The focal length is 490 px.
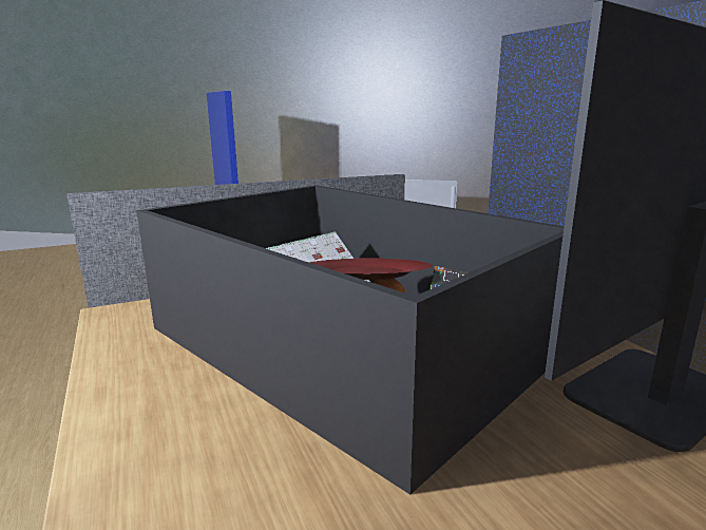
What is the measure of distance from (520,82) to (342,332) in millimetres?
958

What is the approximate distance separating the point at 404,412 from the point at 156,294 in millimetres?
557

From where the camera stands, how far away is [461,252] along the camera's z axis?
86.1cm

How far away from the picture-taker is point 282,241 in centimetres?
106.8

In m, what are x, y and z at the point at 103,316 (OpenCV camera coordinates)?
(-0.481, 0.099, 0.973)

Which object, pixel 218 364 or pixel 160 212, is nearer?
pixel 218 364

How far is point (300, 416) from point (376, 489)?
0.494ft

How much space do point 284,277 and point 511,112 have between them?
3.021ft

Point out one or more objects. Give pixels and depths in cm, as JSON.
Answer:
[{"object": "plate", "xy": [374, 267], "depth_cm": 80.7}, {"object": "monitor", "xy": [653, 212], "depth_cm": 52.4}]

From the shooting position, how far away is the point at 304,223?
3.615 ft

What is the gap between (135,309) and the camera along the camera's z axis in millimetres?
1001

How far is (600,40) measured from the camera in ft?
1.27

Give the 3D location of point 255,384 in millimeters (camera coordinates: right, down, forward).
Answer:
(-136, 169, 695)

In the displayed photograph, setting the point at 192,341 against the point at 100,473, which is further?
the point at 192,341

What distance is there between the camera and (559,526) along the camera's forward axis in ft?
1.53

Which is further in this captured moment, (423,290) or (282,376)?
(423,290)

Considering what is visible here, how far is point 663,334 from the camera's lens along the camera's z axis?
2.039ft

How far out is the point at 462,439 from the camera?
22.74 inches
